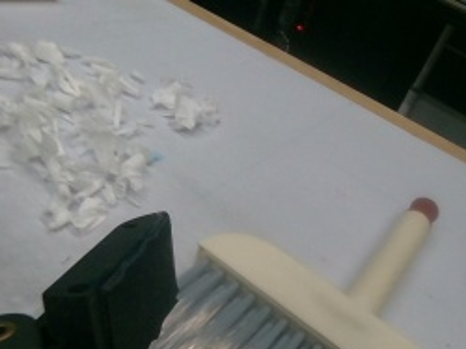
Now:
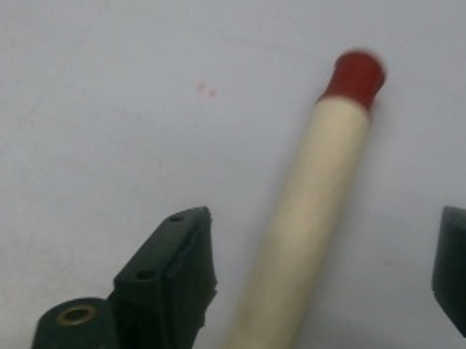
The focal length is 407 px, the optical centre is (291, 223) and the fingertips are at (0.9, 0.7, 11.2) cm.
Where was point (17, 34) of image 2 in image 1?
[249, 134]
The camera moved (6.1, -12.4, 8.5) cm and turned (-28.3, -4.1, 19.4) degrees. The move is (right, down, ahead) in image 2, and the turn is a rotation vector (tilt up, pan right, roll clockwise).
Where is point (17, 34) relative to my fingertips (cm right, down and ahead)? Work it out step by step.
Same point in image 1: (249, 134)
Lens distortion: small
Without the rotation = (249, 134) rotated by (28.3, 4.1, -19.4) degrees = (197, -97)
Shift in x = 197 - 17 = 180 px
Pixels from centre = 197 - 291 = -94 px
Depth = (focal length * move right - pixels from centre * move ahead) / shift = (407 * 6.1 - (-94) * 8.5) / 180 = (2482.7 - (-799)) / 180 = 3281.7 / 180 = 18.2 cm
Right of the camera ≈ -12.4 cm
Down from the camera ≈ -8.6 cm
Offset = (right, down, depth) - fingertips = (-12.4, -8.6, 18.2) - (0.9, 0.7, 11.2) = (-13.3, -9.3, 7.0) cm
Between the fingers? no
